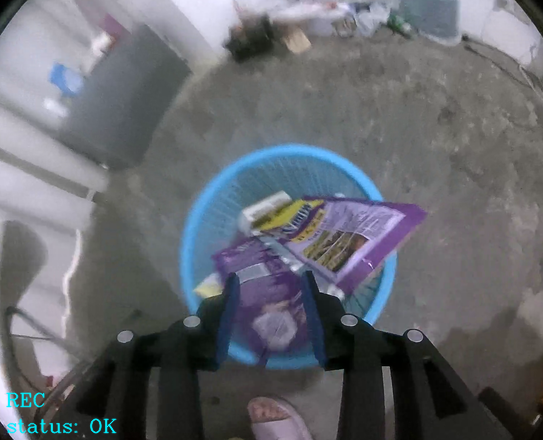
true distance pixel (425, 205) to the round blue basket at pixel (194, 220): 0.437 meters
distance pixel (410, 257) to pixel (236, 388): 0.476 meters
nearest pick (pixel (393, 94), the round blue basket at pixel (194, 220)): The round blue basket at pixel (194, 220)
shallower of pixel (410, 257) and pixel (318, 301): Pixel (318, 301)
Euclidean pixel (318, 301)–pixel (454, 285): 0.411 meters
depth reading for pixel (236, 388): 0.408 meters
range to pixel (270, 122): 0.586 meters
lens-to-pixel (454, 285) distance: 0.311 meters
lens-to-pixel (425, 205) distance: 0.383 meters
